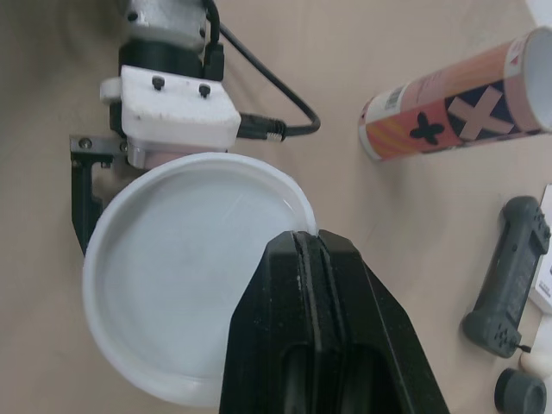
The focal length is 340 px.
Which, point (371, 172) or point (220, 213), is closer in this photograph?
point (220, 213)

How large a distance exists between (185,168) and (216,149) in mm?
64

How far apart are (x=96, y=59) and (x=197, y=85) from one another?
115 millimetres

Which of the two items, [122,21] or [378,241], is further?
[378,241]

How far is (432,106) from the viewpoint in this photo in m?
0.263

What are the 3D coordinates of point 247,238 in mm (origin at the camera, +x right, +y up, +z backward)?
(-9, -9, -106)

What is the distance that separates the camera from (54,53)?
0.708 ft

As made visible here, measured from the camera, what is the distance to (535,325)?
526 mm

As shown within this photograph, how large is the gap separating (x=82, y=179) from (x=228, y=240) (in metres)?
0.118

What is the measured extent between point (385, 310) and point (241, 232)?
5.4 centimetres

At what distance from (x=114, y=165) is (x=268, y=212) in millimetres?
165

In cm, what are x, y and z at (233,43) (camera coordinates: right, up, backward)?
(-3.1, 12.2, -24.9)

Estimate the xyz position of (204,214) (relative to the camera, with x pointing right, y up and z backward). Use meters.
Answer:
(-0.021, -0.002, -0.103)

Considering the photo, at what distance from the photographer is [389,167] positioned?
1.185 ft

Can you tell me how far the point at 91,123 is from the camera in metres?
0.225

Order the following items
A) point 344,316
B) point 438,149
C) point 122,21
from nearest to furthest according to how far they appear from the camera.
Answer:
point 344,316, point 122,21, point 438,149

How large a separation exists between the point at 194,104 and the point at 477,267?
17.34 inches

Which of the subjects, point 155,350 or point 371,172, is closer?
point 155,350

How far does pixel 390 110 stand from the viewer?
30.0 centimetres

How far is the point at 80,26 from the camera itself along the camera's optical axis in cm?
22.3

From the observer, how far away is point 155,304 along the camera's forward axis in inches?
3.94

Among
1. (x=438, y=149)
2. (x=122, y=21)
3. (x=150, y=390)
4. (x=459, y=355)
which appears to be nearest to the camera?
(x=150, y=390)

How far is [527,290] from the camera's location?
18.07 inches
